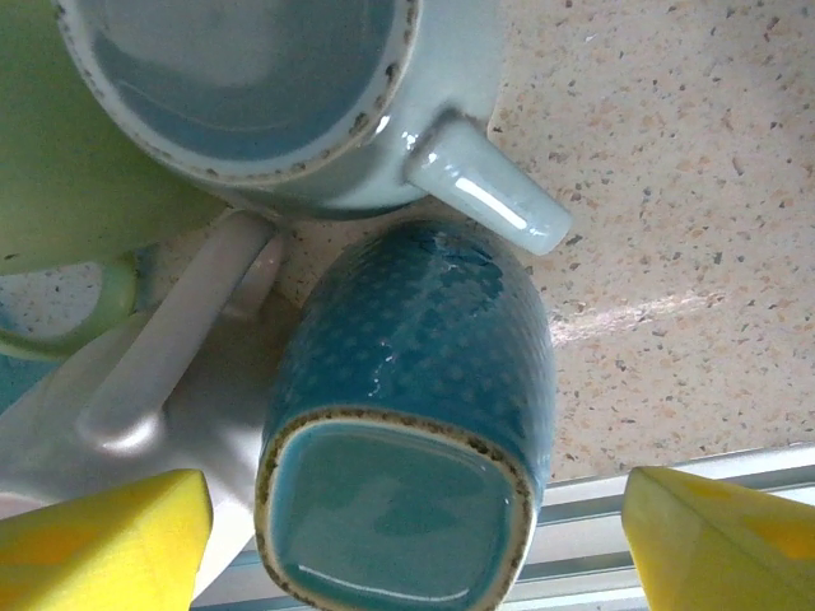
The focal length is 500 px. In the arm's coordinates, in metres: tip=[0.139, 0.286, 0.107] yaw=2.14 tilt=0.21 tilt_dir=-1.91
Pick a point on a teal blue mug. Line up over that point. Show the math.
Teal blue mug: pixel (408, 420)
Going straight down, the gripper lands at: (416, 495)
Offset right in the image: about -0.001 m
Offset up in the image: about 0.019 m
Image right, in the arm's axes = (cos(yaw), sin(yaw)) = (cos(2.14), sin(2.14)) = (-0.539, 0.842)
Image up, in the arm's axes = (-sin(yaw), cos(yaw)) = (-0.842, -0.539)
Move = offset right * image right + offset up * image up = -0.001 * (-0.539, 0.842) + 0.019 * (-0.842, -0.539) = (-0.015, -0.011) m
New position = tip + move = (0.139, 0.286) + (-0.015, -0.011) = (0.124, 0.275) m
Length of the move = sqrt((-0.015)^2 + (-0.011)^2) = 0.019 m
Lined up already (within 0.02 m)? 0.019 < 0.02, so yes
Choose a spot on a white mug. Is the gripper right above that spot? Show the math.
White mug: pixel (166, 344)
Going straight down, the gripper lands at: (416, 495)
Offset right in the image: about -0.062 m
Offset up in the image: about 0.018 m
Image right, in the arm's axes = (cos(yaw), sin(yaw)) = (cos(2.14), sin(2.14)) = (-0.539, 0.842)
Image up, in the arm's axes = (-sin(yaw), cos(yaw)) = (-0.842, -0.539)
Move = offset right * image right + offset up * image up = -0.062 * (-0.539, 0.842) + 0.018 * (-0.842, -0.539) = (0.018, -0.062) m
New position = tip + move = (0.139, 0.286) + (0.018, -0.062) = (0.157, 0.224) m
Length of the move = sqrt(0.018^2 + (-0.062)^2) = 0.065 m
Lined up (within 0.02 m)? 0.065 >= 0.02, so no
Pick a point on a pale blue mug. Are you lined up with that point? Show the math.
Pale blue mug: pixel (255, 89)
Going straight down, the gripper lands at: (416, 495)
Offset right in the image: about -0.022 m
Offset up in the image: about 0.070 m
Image right, in the arm's axes = (cos(yaw), sin(yaw)) = (cos(2.14), sin(2.14)) = (-0.539, 0.842)
Image up, in the arm's axes = (-sin(yaw), cos(yaw)) = (-0.842, -0.539)
Move = offset right * image right + offset up * image up = -0.022 * (-0.539, 0.842) + 0.070 * (-0.842, -0.539) = (-0.047, -0.056) m
New position = tip + move = (0.139, 0.286) + (-0.047, -0.056) = (0.092, 0.230) m
Length of the move = sqrt((-0.047)^2 + (-0.056)^2) = 0.073 m
Lined up (within 0.02 m)? 0.073 >= 0.02, so no
